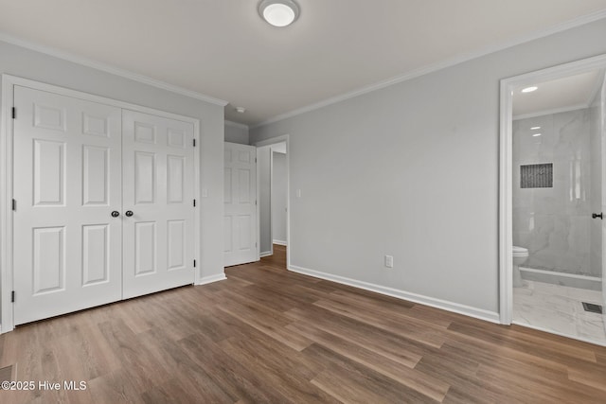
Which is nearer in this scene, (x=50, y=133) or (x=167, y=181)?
(x=50, y=133)

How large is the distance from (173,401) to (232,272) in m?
2.65

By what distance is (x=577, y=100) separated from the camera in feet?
11.6

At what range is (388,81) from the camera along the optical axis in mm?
3123

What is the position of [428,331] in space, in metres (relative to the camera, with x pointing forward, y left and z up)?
(2.26, -1.06, -1.09)

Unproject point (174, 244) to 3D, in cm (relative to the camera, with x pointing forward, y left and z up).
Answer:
(334, 160, -53)

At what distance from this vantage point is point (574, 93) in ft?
10.8

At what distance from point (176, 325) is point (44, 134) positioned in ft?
6.94

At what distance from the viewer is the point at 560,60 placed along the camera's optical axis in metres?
2.17

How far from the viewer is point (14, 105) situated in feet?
7.60

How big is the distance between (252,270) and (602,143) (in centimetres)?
420

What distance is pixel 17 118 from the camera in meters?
2.33

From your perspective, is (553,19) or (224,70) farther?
(224,70)

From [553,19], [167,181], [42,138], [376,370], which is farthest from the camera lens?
[167,181]

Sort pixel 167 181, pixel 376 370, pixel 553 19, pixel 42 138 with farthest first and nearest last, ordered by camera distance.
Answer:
pixel 167 181 > pixel 42 138 > pixel 553 19 > pixel 376 370

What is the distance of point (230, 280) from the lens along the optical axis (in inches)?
146

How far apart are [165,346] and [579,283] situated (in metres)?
4.93

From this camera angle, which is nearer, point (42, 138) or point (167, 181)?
point (42, 138)

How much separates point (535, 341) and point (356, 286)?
1765mm

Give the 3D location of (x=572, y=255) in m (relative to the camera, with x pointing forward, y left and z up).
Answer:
(3.76, -3.78, -0.76)

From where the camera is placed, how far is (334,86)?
333cm

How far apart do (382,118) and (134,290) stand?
3.48 meters

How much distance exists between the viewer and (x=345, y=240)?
11.8 ft
